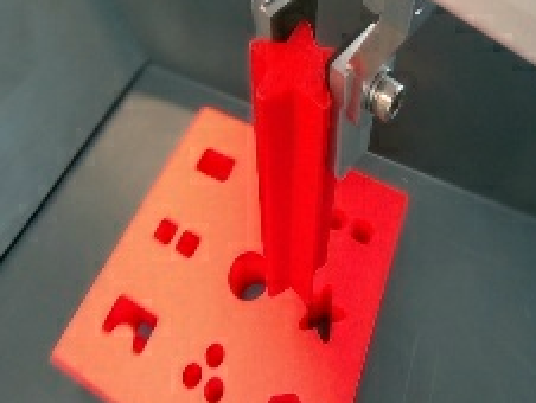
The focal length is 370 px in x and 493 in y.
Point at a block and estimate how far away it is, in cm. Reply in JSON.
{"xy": [181, 330], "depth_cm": 30.1}
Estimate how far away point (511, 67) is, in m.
0.331
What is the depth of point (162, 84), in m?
0.498
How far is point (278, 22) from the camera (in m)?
0.128
